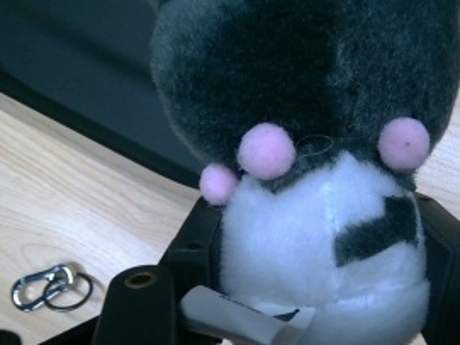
If you nudge a selection box from the metal carabiner at (x=60, y=276) to the small plush toy at (x=306, y=85) on this image using arrow keys, do you press right or left?
Answer:
Right.
Suppose a laser rangefinder on the camera measures both. Which reflection returns later, the small plush toy at (x=306, y=85) or the metal carabiner at (x=60, y=276)?
Answer:
The metal carabiner.
Looking from the camera, where would a wedge on the metal carabiner at (x=60, y=276) stop it from drifting sideways into the small plush toy at (x=306, y=85), left or right?
Answer:
Right.
Suppose the image is mirrored top-to-bottom; is the small plush toy at (x=306, y=85) then positioned higher in it than the metal carabiner at (x=60, y=276)?
Answer:
No.
